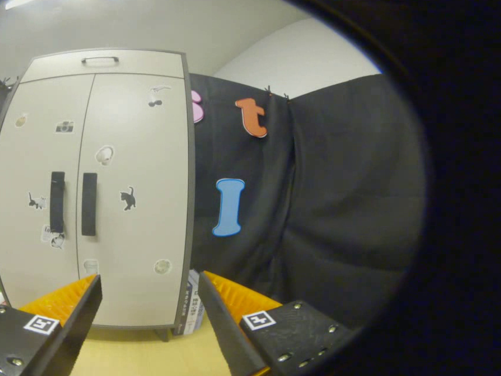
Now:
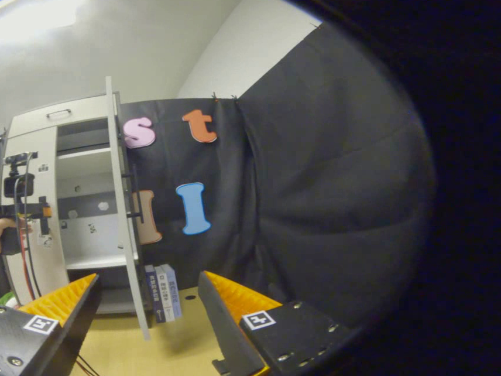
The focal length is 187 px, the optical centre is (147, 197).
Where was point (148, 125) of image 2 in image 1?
[197, 101]
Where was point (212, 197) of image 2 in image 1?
[249, 199]
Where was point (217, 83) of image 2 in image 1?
[266, 76]
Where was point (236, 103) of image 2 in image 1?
[288, 103]
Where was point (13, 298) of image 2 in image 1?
[1, 298]
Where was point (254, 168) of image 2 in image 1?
[294, 176]
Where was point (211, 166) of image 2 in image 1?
[255, 164]
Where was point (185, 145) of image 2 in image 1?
[234, 134]
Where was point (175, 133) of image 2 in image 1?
[225, 118]
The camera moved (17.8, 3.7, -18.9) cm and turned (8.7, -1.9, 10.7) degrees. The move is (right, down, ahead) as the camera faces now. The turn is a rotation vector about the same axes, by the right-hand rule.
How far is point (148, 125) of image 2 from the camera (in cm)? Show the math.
In image 1: (197, 101)
Lens distortion: too large to triangulate
Depth by eye ≈ 109.5 cm
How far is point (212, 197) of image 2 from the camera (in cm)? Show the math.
In image 1: (249, 199)
Lens distortion: too large to triangulate
Depth by eye ≈ 101.0 cm
